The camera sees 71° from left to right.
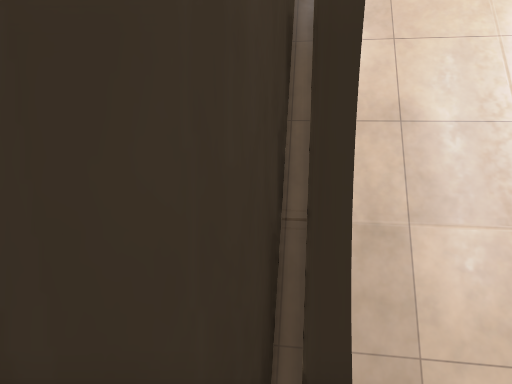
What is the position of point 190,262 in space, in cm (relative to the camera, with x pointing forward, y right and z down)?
(30.9, -5.6, 6.1)

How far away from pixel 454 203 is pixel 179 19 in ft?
4.384

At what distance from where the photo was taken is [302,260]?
4.309ft

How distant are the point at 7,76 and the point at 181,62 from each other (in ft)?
0.553

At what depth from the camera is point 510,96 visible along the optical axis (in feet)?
4.844

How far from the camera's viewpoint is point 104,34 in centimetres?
17.0

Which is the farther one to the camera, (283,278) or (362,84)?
(362,84)

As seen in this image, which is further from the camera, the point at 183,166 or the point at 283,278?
the point at 283,278

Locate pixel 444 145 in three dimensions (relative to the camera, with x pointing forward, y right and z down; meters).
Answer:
(1.425, 0.747, -0.184)

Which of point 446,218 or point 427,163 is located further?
point 427,163

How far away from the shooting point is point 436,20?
1.678m

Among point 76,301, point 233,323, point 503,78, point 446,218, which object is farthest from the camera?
point 503,78

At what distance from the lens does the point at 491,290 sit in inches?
47.24

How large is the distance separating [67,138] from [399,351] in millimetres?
1269

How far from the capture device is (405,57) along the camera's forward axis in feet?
5.301

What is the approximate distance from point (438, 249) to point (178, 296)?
1.221 m

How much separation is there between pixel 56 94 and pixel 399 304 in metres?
1.285

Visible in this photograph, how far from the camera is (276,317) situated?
1247 millimetres

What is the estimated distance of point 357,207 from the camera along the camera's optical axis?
1.368 metres

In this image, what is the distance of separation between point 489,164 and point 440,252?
1.354 feet

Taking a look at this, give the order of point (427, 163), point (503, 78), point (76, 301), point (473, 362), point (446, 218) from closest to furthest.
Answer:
point (76, 301), point (473, 362), point (446, 218), point (427, 163), point (503, 78)

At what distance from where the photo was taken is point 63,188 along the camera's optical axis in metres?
0.145

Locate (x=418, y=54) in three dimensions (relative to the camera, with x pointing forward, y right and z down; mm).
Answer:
(1614, 729, -617)
